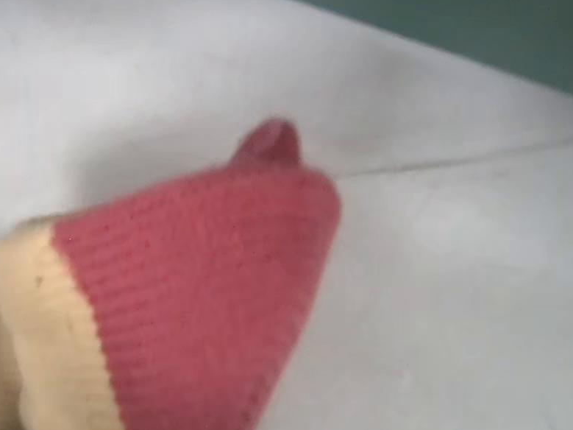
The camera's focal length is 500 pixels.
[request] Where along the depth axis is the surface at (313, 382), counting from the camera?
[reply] approximately 115 mm
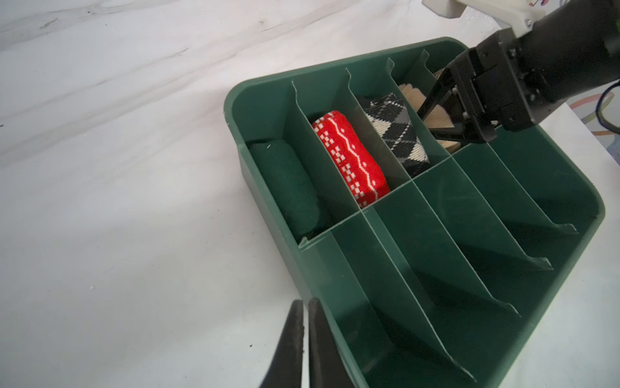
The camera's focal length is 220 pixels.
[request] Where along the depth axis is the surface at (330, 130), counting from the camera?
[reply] approximately 202 mm
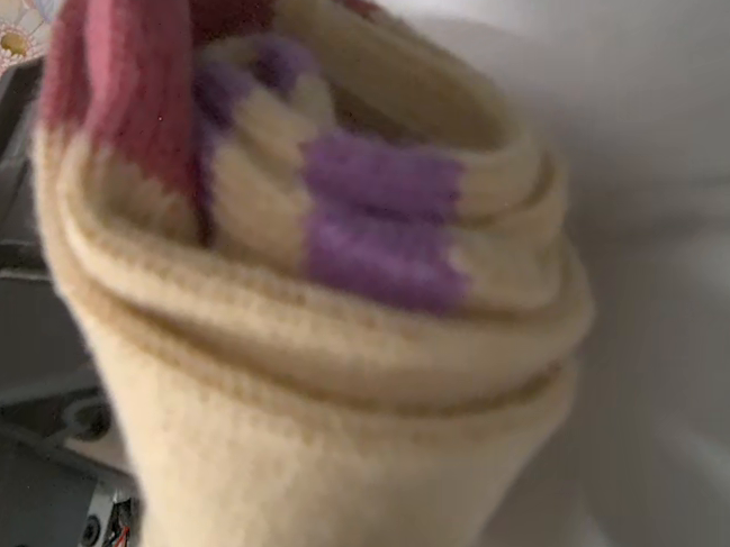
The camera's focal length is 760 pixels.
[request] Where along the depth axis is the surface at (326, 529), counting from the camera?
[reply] approximately 67 mm
